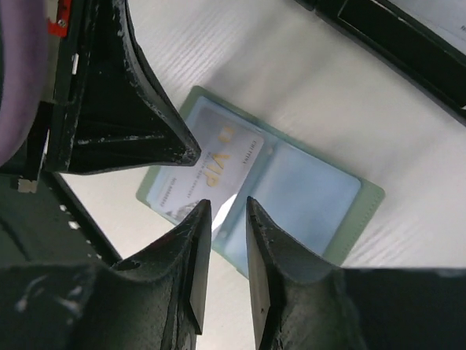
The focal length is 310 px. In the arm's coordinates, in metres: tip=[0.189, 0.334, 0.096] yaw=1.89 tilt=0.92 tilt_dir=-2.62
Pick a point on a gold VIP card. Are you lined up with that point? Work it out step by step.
Gold VIP card: pixel (449, 1)
Going straight down, the gripper lands at: (256, 194)
Error right in the image ≈ 0.121 m
Error up in the image ≈ 0.122 m
Image right, in the arm's axes = (cos(yaw), sin(yaw)) = (cos(1.89), sin(1.89)) = (-0.314, 0.949)
Image up, in the arm's axes = (-sin(yaw), cos(yaw)) = (-0.949, -0.314)
Move = error right × image right + error up × image up = 0.121 × (-0.314, 0.949) + 0.122 × (-0.949, -0.314) = (-0.154, 0.077) m
New position = tip + move = (0.189, 0.334) + (-0.154, 0.077) = (0.035, 0.411) m
Length of the move = √((-0.154)² + 0.077²) = 0.172 m
Lined up (within 0.02 m)? 0.172 ≥ 0.02, so no
